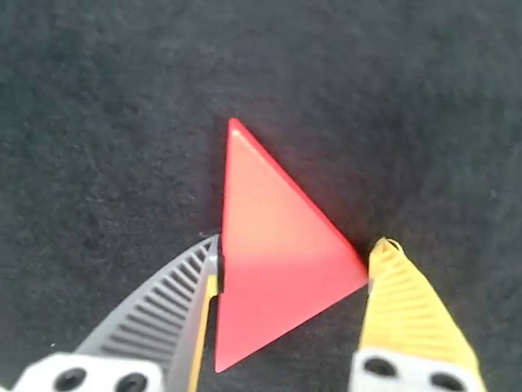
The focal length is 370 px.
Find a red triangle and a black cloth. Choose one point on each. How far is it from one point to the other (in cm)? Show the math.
Red triangle: at (290, 265), depth ≈ 11.4 cm
Black cloth: at (385, 104), depth ≈ 8.9 cm
Difference in the image plane ≈ 4.8 cm
Depth difference = 11.4 - 8.9 = 2.5 cm
Straight-line distance = √(difference in the image plane² + depth difference²) = √(4.8² + 2.5²) = 5.4 cm
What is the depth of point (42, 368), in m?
0.071
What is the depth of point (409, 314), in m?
0.089
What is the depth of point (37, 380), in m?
0.069
